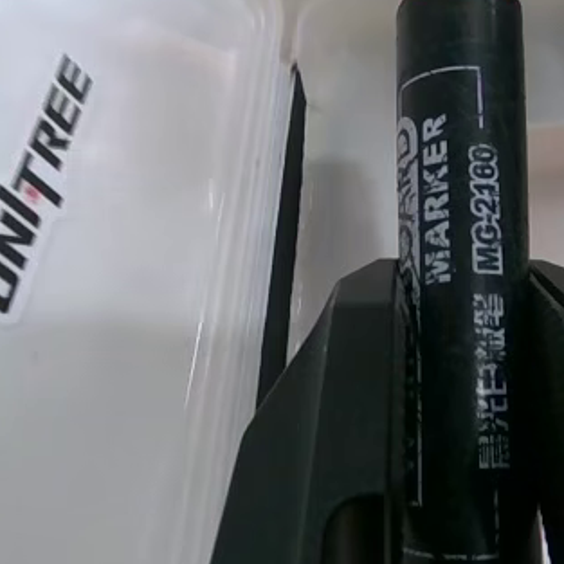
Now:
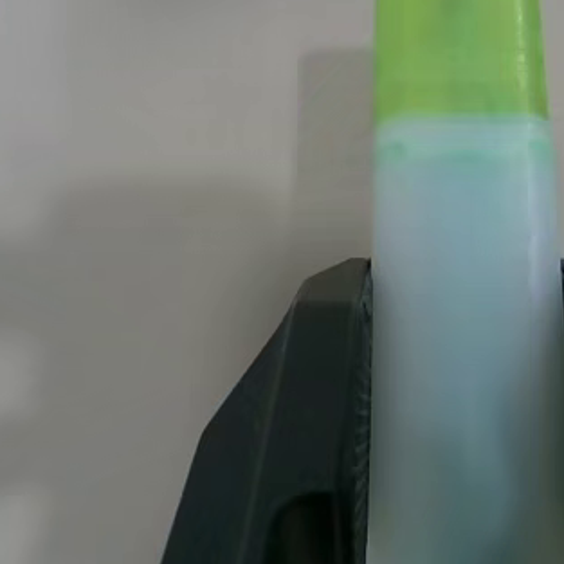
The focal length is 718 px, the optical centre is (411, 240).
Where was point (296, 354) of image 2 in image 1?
on the gripper
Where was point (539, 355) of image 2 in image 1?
moved
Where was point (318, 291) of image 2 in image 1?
on the gripper
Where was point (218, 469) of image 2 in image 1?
on the gripper
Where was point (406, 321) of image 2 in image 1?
moved
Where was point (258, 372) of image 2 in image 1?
on the gripper
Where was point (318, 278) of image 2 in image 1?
on the gripper
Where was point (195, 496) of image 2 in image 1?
on the gripper
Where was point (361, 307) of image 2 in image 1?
on the gripper
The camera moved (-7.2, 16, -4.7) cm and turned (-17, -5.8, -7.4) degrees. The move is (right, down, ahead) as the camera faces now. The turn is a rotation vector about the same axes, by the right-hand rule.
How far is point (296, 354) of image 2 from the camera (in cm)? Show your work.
Match in image 1: it moves with the camera, so can't triangulate
Depth ≈ 7.0 cm
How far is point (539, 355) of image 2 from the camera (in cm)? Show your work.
Match in image 1: it moved, so can't triangulate
Depth ≈ 8.3 cm
